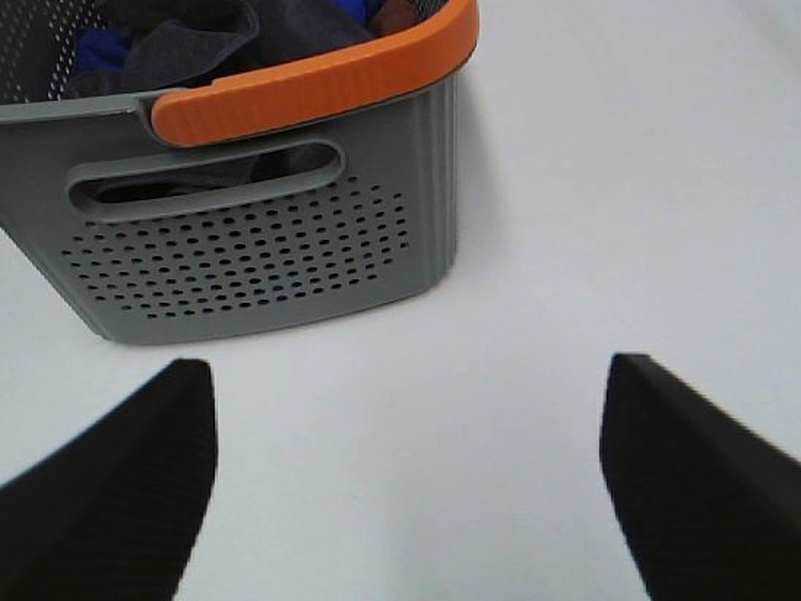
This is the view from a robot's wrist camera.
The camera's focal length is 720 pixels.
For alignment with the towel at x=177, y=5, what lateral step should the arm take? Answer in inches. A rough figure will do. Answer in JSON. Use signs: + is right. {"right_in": -5}
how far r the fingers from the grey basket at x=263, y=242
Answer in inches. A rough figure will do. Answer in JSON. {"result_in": 10}
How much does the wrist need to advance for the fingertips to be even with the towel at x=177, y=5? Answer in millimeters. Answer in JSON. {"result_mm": 352}
